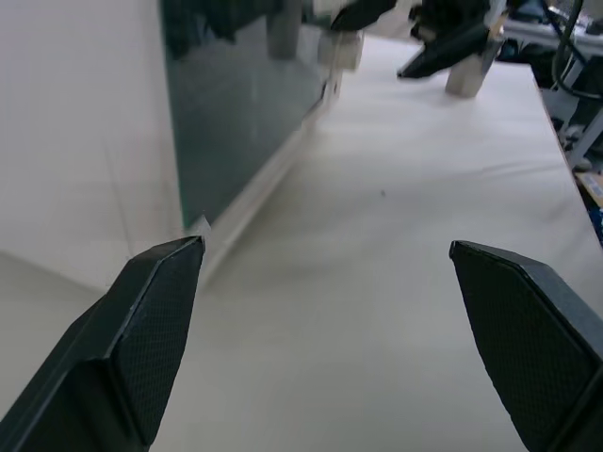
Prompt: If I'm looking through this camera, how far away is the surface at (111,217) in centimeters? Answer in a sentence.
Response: In this image, the depth of the surface at (111,217) is roughly 16 centimetres.

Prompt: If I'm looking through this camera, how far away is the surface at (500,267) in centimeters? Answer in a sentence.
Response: In this image, the depth of the surface at (500,267) is roughly 8 centimetres.

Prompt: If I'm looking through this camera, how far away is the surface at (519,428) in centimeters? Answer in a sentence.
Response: In this image, the depth of the surface at (519,428) is roughly 7 centimetres.

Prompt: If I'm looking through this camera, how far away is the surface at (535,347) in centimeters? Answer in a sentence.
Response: In this image, the depth of the surface at (535,347) is roughly 7 centimetres.

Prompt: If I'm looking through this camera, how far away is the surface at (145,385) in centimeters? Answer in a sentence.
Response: In this image, the depth of the surface at (145,385) is roughly 7 centimetres.

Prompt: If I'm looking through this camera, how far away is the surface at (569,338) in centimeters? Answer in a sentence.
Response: In this image, the depth of the surface at (569,338) is roughly 6 centimetres.

